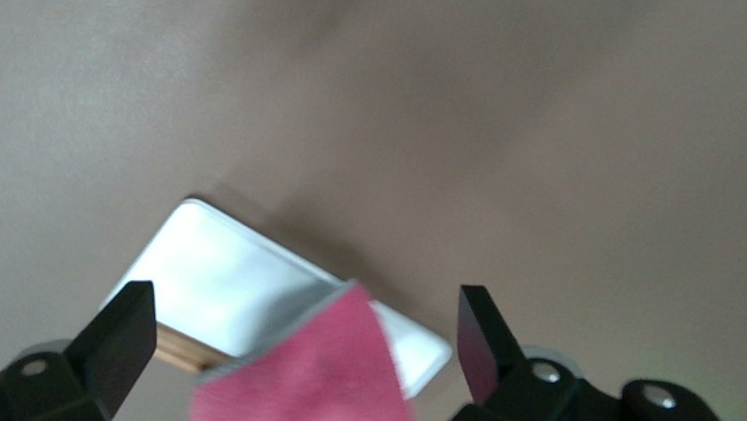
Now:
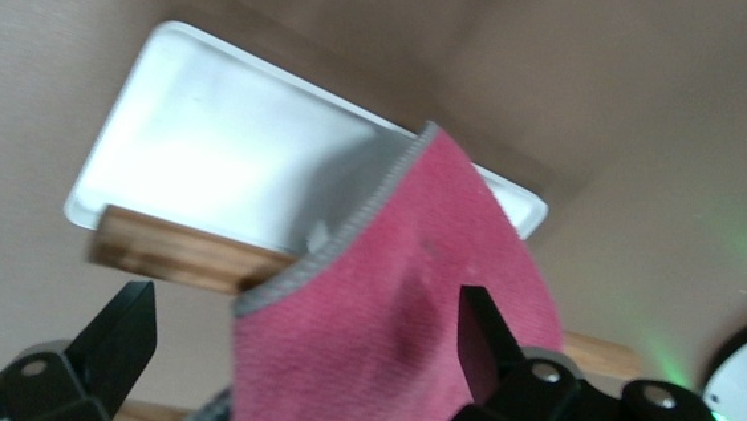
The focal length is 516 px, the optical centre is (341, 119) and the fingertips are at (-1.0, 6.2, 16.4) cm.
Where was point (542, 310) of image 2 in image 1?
[398, 418]
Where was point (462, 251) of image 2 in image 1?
[348, 371]
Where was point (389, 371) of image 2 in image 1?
out of view
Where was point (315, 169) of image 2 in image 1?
[272, 303]
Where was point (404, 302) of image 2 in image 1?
[295, 395]
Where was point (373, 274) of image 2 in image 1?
[278, 373]
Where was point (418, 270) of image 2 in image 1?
[311, 377]
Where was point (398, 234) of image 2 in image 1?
[302, 351]
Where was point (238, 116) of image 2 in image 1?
[226, 261]
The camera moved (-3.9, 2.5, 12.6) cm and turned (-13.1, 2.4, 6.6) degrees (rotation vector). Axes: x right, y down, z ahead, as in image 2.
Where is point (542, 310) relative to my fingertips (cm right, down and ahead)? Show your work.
In image 1: (398, 418)
Lens distortion: small
Corrected for the turn = (398, 418) rotated by (13.1, -2.4, -6.6) degrees = (396, 270)
Parallax in x = 396 − 542 = -146 px
Pixels from centre = 396 − 341 = 55 px
Depth = (focal length × move right − pixels from centre × move ahead) ÷ parallax = (516 × (-3.9) − 55 × 12.6) ÷ (-146) = (-2012.4 − 693) ÷ (-146) = -2705.4 ÷ (-146) = 18.5 cm
Right of the camera = (x − centre x) × depth ÷ focal length = (542 − 341) × 18.5 ÷ 516 = 7.2 cm
Down from the camera = (y − centre y) × depth ÷ focal length = (310 − 119) × 18.5 ÷ 516 = 6.8 cm
From the fingertips = (right, down, depth) − fingertips = (7.2, 6.8, 18.5) − (-1.0, 6.2, 16.4) = (8.2, 0.6, 2.1) cm
Would closing now pinch that exact spot? no
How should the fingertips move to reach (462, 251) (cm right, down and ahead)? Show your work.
In image 1: (348, 371)
Lens distortion: small
Corrected for the turn = (348, 371) rotated by (13.1, -2.4, -6.6) degrees = (347, 237)
Parallax in x = 347 − 462 = -115 px
Pixels from centre = 347 − 341 = 6 px
Depth = (focal length × move right − pixels from centre × move ahead) ÷ parallax = (516 × (-3.9) − 6 × 12.6) ÷ (-115) = (-2012.4 − 75.6) ÷ (-115) = -2088 ÷ (-115) = 18.2 cm
Right of the camera = (x − centre x) × depth ÷ focal length = (462 − 341) × 18.2 ÷ 516 = 4.3 cm
Down from the camera = (y − centre y) × depth ÷ focal length = (251 − 119) × 18.2 ÷ 516 = 4.7 cm
From the fingertips = (right, down, depth) − fingertips = (4.3, 4.7, 18.2) − (-1.0, 6.2, 16.4) = (5.3, -1.5, 1.8) cm
Would closing now pinch that exact spot? no
